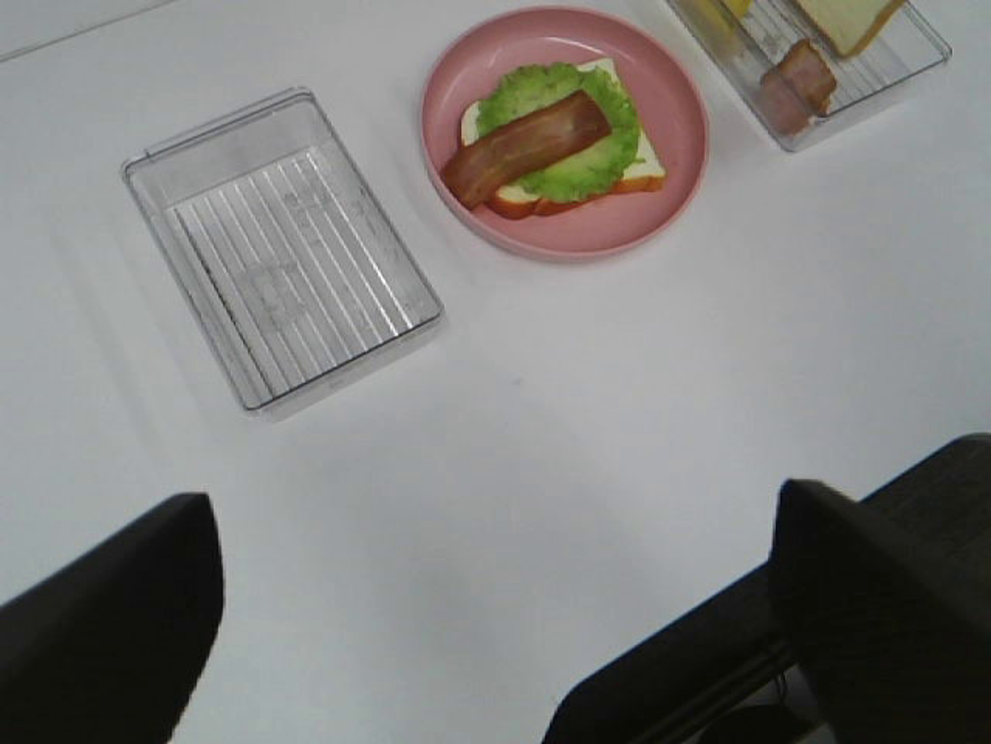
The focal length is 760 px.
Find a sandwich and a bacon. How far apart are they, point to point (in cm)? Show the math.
Sandwich: at (542, 99), depth: about 55.1 cm
Bacon: at (542, 138), depth: about 52.9 cm
Difference in the image plane: about 3.3 cm
Depth difference = 55.1 - 52.9 = 2.2 cm
Straight-line distance = sqrt(difference in the image plane^2 + depth difference^2) = sqrt(3.3^2 + 2.2^2) = 4.0 cm
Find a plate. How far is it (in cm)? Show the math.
Pixel: (545, 34)
Opposite edges: (421, 133), (706, 133)
Apparent span = 706 - 421 = 285 px
Real span: about 20.4 cm
Depth = focal length * real span / apparent span = 760 * 20.4 / 285 = 54.4 cm
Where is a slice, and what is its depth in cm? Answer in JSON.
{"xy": [847, 24], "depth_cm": 59.7}
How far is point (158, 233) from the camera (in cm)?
49.5
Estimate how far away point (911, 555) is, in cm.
9.3
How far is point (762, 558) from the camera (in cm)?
47.5
